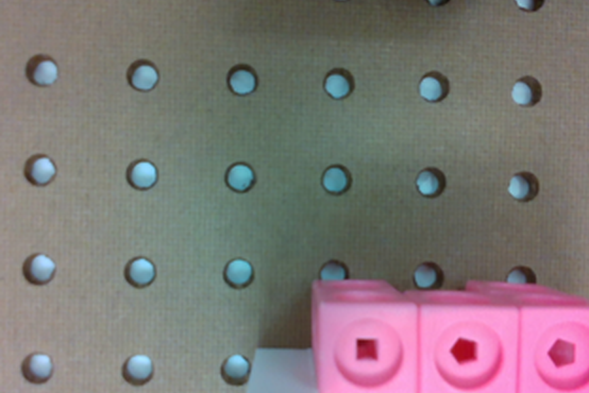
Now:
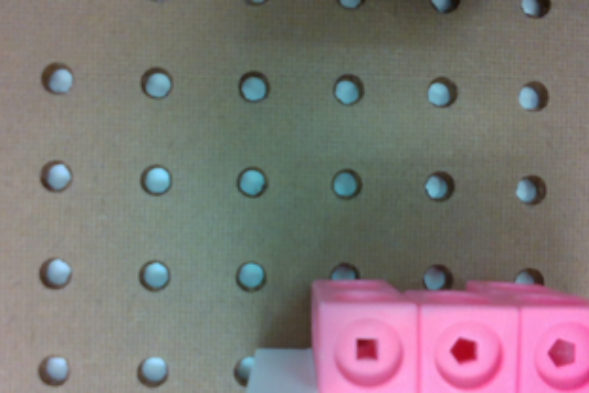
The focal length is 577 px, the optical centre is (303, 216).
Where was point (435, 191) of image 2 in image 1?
[426, 187]
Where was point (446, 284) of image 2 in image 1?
[437, 282]
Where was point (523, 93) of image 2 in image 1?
[516, 88]
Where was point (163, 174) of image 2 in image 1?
[149, 169]
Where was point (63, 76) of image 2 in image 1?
[47, 68]
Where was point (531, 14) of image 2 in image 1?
[525, 8]
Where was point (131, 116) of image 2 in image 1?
[116, 109]
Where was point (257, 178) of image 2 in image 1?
[245, 173]
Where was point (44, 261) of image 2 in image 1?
[27, 257]
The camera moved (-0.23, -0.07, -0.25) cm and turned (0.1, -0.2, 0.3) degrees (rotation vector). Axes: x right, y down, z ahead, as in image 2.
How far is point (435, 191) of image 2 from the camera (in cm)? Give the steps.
Match in image 1: (426, 187)
Lens distortion: small
With the camera's turn undone = (426, 187) rotated by (-0.1, 0.2, -0.3) degrees = (428, 187)
Parallax in x = 428 - 435 = -7 px, too small to triangulate
Depth by eye: about 15.4 cm
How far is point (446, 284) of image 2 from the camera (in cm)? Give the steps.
Match in image 1: (437, 282)
Lens distortion: small
With the camera's turn undone = (437, 282) rotated by (-0.1, 0.2, -0.3) degrees = (439, 282)
Parallax in x = 439 - 446 = -7 px, too small to triangulate
Depth by eye: about 15.4 cm
